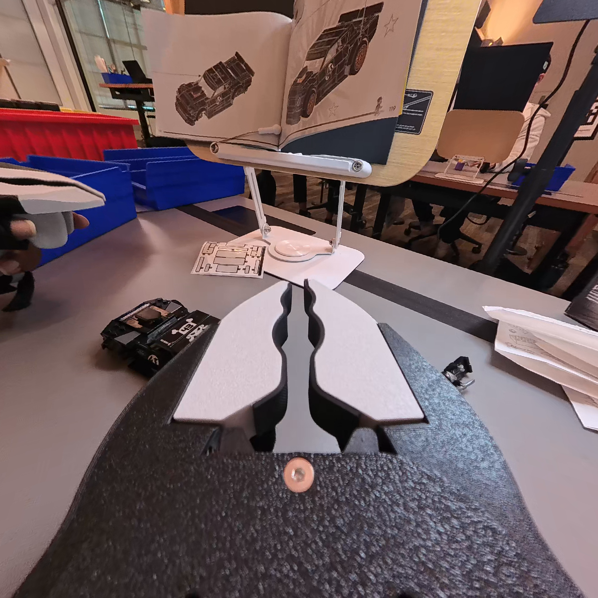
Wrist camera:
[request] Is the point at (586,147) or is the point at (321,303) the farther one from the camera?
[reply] the point at (586,147)
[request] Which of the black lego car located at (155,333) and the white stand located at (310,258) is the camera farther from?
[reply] the white stand
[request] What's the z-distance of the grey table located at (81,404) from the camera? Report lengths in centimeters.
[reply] 20.2 centimetres
